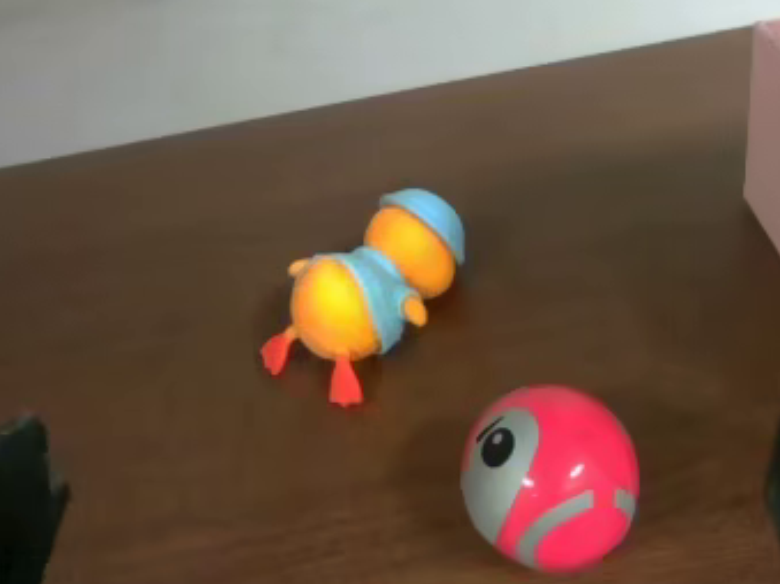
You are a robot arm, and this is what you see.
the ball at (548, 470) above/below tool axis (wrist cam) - Down 10.3 centimeters.
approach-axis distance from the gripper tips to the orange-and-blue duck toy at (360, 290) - 21.0 centimeters.
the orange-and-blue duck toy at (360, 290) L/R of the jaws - Left.
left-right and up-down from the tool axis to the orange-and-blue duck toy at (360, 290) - Left 2.8 centimeters and down 11.7 centimeters.
